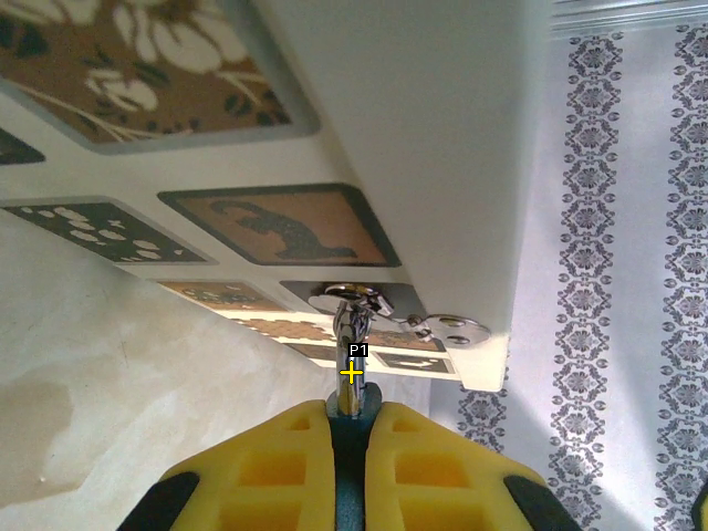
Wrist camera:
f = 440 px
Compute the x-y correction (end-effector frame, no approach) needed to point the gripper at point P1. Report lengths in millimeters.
0 mm right, then 16 mm up
